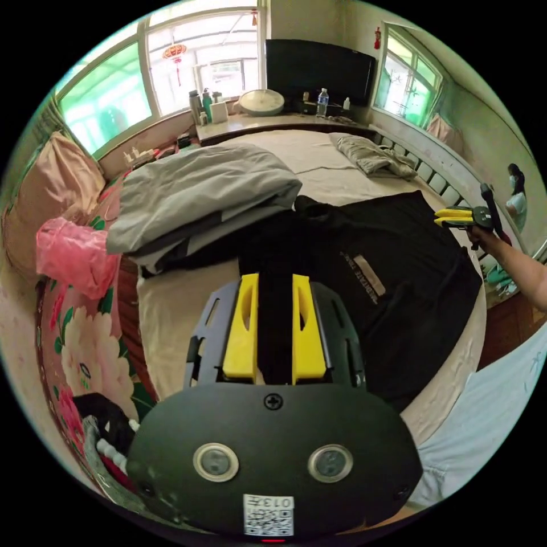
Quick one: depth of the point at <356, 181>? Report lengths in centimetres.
About 38.0 centimetres
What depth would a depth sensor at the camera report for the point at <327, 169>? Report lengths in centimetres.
About 40.0 centimetres
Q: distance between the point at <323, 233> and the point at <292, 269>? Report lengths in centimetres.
About 9.2 centimetres
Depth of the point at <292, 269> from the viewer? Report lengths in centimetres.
About 24.6 centimetres
